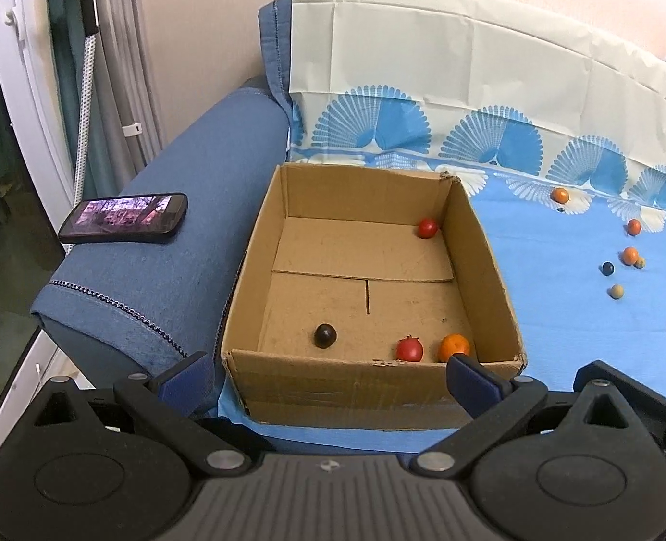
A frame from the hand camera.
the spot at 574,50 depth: 589 millimeters
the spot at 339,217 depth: 596 millimeters
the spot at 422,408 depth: 341 millimeters
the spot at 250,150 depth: 572 millimeters
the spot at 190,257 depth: 375 millimeters
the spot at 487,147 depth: 759 millimeters
